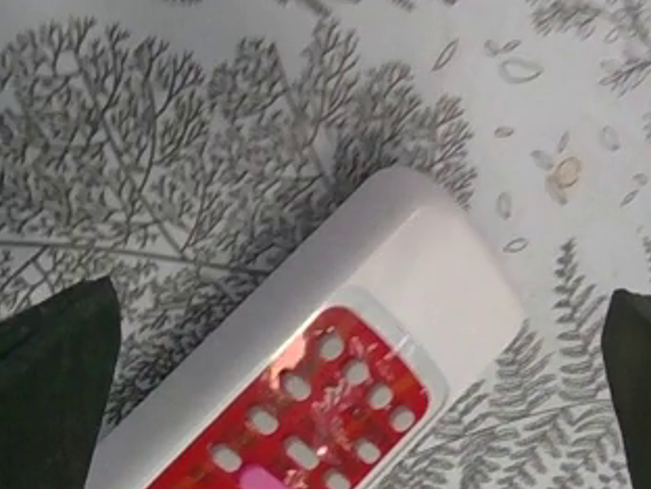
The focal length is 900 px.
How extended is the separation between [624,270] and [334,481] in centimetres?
10.0

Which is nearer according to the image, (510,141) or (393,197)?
(393,197)

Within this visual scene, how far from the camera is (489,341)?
201mm

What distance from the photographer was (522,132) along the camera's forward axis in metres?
0.20

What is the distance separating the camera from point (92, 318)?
0.14 meters

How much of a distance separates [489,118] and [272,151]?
2.05 inches

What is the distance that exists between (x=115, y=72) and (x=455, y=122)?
0.07 meters

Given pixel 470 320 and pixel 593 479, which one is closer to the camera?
pixel 470 320

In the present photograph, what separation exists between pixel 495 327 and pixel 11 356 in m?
0.12

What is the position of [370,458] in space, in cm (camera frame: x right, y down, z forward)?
(1.0, 4.6, 19.4)

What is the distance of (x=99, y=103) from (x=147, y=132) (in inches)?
0.40

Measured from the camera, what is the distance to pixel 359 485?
196mm

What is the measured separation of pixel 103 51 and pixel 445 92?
0.07m

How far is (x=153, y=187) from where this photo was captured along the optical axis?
16.6 centimetres

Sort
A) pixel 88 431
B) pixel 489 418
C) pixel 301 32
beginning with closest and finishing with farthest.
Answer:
pixel 88 431 < pixel 301 32 < pixel 489 418

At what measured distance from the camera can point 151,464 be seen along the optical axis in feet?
0.56

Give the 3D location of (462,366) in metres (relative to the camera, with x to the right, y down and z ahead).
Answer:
(0.030, 0.027, 0.199)

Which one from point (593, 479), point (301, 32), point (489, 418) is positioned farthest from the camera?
point (593, 479)

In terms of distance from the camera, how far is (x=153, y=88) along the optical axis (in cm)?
15.9

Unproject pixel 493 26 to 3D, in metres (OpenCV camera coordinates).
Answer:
(0.036, -0.046, 0.187)

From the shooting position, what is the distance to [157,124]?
162mm

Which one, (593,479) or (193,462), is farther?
(593,479)

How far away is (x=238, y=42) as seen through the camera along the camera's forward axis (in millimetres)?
163
